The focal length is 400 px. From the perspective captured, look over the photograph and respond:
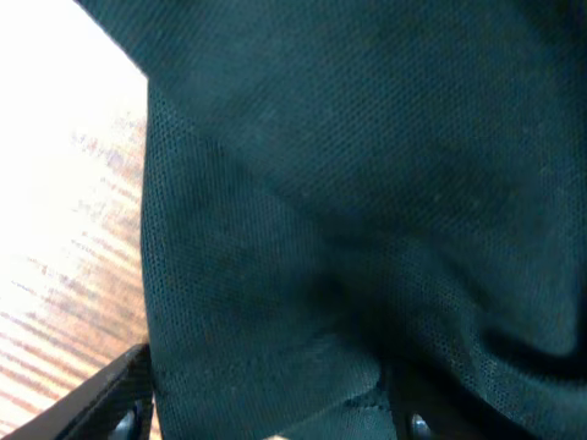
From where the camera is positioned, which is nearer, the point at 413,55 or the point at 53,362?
the point at 413,55

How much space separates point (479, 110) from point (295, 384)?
0.067 meters

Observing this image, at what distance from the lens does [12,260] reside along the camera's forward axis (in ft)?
0.284

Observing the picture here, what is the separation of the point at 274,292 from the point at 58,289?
5.0cm

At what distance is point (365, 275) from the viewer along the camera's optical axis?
0.084 metres

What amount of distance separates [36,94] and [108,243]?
33 mm

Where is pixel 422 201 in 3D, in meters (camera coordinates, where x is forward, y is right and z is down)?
(0.076, 0.024, -0.004)

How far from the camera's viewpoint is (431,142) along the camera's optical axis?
7.2cm

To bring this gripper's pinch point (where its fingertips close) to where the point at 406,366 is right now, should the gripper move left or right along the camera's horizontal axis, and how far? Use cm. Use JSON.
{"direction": "right", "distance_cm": 2.8}

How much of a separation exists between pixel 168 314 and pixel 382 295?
45 mm

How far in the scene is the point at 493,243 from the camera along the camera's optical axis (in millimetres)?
79

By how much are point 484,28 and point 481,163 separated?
0.023m

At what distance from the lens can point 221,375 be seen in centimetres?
8.6

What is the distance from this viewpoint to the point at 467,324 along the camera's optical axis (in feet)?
0.277

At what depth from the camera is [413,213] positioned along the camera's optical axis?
0.254ft

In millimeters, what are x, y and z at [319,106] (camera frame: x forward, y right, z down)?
(70, 5, -20)

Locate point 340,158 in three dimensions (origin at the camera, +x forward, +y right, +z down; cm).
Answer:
(7.3, 0.9, -1.1)

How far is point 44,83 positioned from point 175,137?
1.11 inches

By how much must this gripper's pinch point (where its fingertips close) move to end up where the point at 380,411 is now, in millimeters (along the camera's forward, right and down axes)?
(0, 24, 11)

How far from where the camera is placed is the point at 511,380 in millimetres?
84

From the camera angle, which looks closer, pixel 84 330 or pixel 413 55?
pixel 413 55

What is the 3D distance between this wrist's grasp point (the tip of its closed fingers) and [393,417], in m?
0.030

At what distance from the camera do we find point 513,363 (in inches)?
3.30
